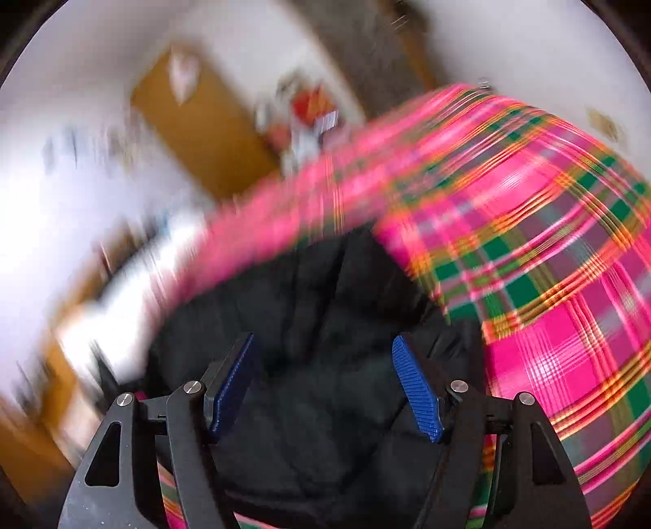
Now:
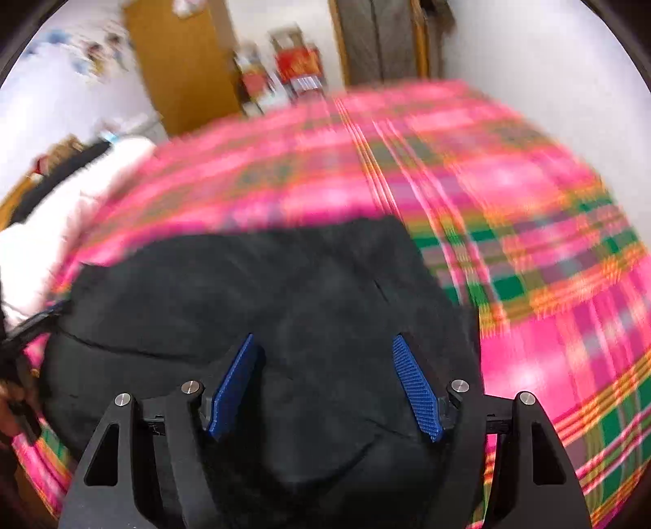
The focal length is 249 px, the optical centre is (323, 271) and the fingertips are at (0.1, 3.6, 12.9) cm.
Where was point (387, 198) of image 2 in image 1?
[409, 234]
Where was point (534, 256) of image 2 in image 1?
[542, 248]
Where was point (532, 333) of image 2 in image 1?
[545, 323]
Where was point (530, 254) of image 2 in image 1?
[538, 247]
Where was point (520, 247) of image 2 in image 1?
[527, 244]
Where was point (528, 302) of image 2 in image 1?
[540, 297]
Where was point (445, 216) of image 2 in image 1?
[460, 238]
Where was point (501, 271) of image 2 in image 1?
[512, 273]
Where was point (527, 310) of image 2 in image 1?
[539, 304]
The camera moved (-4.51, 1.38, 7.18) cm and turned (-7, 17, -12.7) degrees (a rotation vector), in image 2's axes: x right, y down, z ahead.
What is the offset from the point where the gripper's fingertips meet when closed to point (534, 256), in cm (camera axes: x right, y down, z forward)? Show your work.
Match in image 1: (542, 248)
Lens distortion: noticeable, but triangulation still works here
With the camera's turn undone = (542, 248) rotated by (7, -17, 12.7) degrees = (440, 257)
Disparity in x = 440 - 534 = -94 px
Pixels from centre = 440 - 323 = 117 px
Depth = (focal length * move right - pixels from centre * move ahead) / disparity = (249 * (-4.51) - 117 * 7.18) / (-94) = (-1122.99 - 840.06) / (-94) = -1963.05 / (-94) = 20.9 cm
Right of the camera ≈ 24.4 cm
Down from the camera ≈ -1.7 cm
Offset = (right, down, depth) - fingertips = (24.4, -1.7, 20.9) - (0.1, 3.6, 12.9) = (24.3, -5.3, 8.0) cm
If I closed now, would that point be between the fingertips? no
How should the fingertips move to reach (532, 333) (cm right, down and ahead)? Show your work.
Match in image 1: (545, 323)
Lens distortion: noticeable, but triangulation still works here
With the camera's turn undone = (545, 323) rotated by (7, -17, 12.7) degrees = (425, 317)
Disparity in x = 425 - 532 = -107 px
Pixels from centre = 425 - 323 = 102 px
Depth = (focal length * move right - pixels from centre * move ahead) / disparity = (249 * (-4.51) - 102 * 7.18) / (-107) = (-1122.99 - 732.36) / (-107) = -1855.35 / (-107) = 17.3 cm
Right of the camera ≈ 20.5 cm
Down from the camera ≈ 6.0 cm
Offset = (right, down, depth) - fingertips = (20.5, 6.0, 17.3) - (0.1, 3.6, 12.9) = (20.4, 2.4, 4.4) cm
If I closed now, would that point be between the fingertips? no
